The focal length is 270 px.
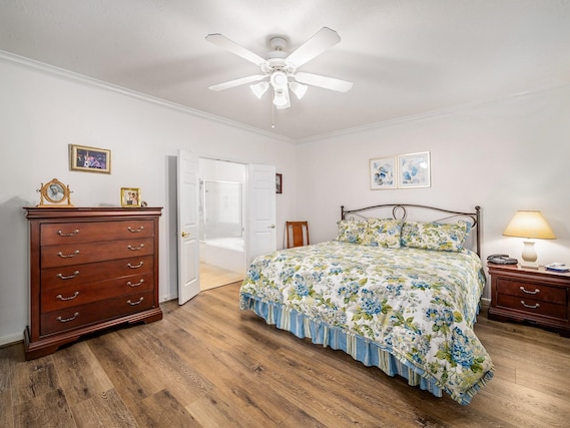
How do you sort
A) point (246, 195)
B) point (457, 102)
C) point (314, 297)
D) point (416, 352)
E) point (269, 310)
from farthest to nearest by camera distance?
point (246, 195)
point (457, 102)
point (269, 310)
point (314, 297)
point (416, 352)

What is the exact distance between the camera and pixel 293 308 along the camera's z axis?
250 centimetres

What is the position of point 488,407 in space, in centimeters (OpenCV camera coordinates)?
(128, 121, 163)

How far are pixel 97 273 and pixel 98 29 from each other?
2057mm

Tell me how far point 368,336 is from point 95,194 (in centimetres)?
307

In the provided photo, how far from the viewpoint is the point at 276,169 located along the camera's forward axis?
508 centimetres

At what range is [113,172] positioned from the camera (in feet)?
10.2

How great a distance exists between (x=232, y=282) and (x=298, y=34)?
3637 mm

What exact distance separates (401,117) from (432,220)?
157 cm

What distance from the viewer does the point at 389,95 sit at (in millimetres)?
3162

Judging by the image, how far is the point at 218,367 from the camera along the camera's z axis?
212 centimetres

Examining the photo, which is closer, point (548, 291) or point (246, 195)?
point (548, 291)

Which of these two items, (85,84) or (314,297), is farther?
(85,84)

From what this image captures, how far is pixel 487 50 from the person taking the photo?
7.22 ft

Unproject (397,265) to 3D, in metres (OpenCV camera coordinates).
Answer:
(1.02, 0.46, 2.39)

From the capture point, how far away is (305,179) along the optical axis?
5.29 metres

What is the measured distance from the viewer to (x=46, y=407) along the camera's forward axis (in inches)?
68.5

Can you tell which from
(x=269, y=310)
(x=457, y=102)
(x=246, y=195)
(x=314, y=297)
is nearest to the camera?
(x=314, y=297)

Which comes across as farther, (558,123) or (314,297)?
(558,123)

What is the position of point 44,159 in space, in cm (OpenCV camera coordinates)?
(-232, -52, 268)

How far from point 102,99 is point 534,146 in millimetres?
4913

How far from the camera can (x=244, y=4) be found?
1775 millimetres

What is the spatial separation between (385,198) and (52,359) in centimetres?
424
